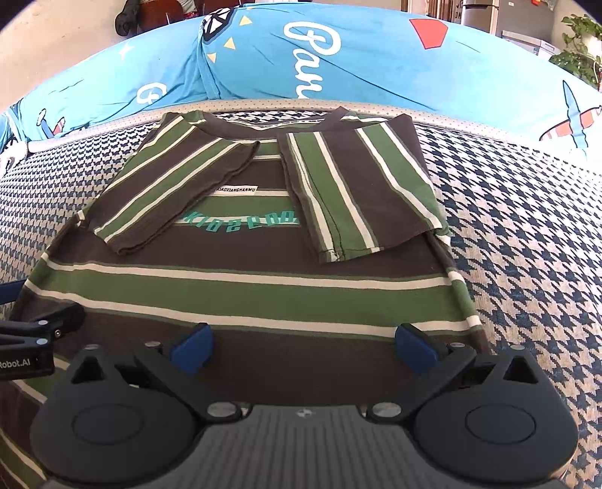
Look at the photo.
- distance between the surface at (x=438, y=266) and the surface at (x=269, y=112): 30.8cm
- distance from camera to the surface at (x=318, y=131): 28.6cm
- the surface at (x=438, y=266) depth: 17.1cm
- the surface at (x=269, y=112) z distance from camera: 35.0cm
